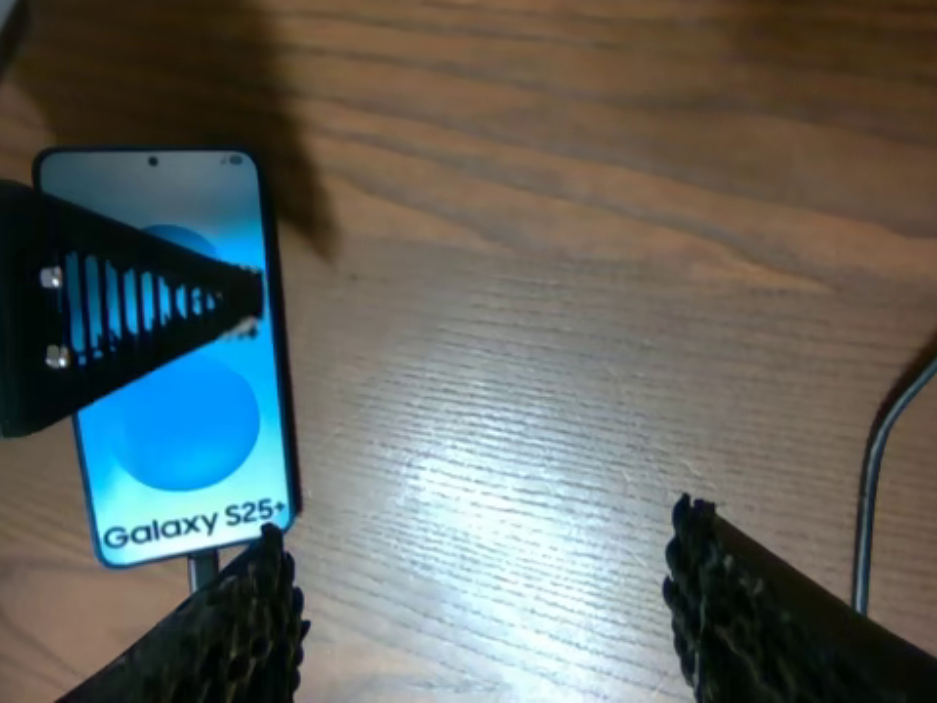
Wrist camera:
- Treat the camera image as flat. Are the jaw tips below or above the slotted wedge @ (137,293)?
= below
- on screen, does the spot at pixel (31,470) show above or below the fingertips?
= above
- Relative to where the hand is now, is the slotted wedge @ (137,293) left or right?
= left
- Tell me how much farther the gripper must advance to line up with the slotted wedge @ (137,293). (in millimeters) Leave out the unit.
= 109
